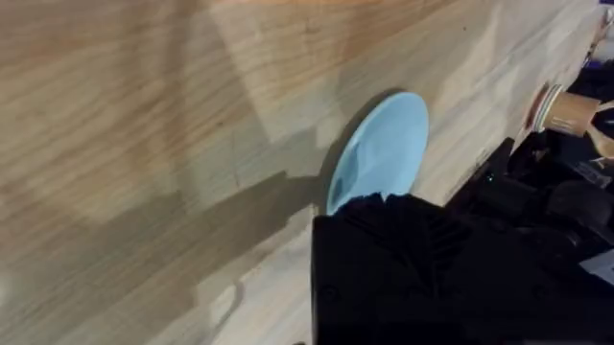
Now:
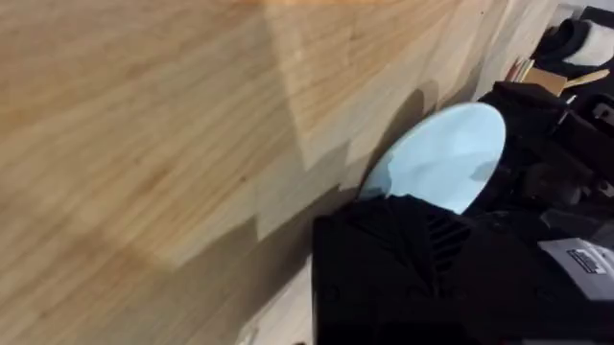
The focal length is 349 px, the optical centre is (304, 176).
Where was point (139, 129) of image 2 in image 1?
[139, 66]
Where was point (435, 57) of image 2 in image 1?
[410, 62]
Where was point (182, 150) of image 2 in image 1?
[169, 88]
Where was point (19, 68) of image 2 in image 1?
[73, 15]
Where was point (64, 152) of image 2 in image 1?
[94, 69]
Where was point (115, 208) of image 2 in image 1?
[123, 116]
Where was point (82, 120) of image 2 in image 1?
[104, 51]
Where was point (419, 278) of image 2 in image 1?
on the gripper
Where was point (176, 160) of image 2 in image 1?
[164, 94]
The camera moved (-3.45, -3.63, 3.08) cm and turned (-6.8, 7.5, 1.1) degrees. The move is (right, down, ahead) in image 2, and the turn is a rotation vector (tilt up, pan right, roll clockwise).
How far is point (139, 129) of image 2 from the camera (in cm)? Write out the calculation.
Same point in image 1: (139, 66)
Lens distortion: small
Corrected for the turn = (139, 66) rotated by (6.8, -7.5, -1.1) degrees = (66, 12)
Shift in y = 12 - 129 = -117 px
Pixels from centre = 12 - 176 = -164 px
Depth = (focal length × move down - pixels from centre × move ahead) / shift = (349 × (-3.63) - (-164) × 3.08) / (-117) = (-1266.87 - (-505.12)) / (-117) = -761.75 / (-117) = 6.5 cm
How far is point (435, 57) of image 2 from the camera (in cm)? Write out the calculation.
Same point in image 1: (410, 62)
Lens distortion: small
Corrected for the turn = (410, 62) rotated by (6.8, -7.5, -1.1) degrees = (363, 17)
Shift in x = 363 - 435 = -72 px
Pixels from centre = 363 - 304 = 59 px
Depth = (focal length × move right - pixels from centre × move ahead) / shift = (349 × (-3.45) - 59 × 3.08) / (-72) = (-1204.05 - 181.72) / (-72) = -1385.77 / (-72) = 19.2 cm
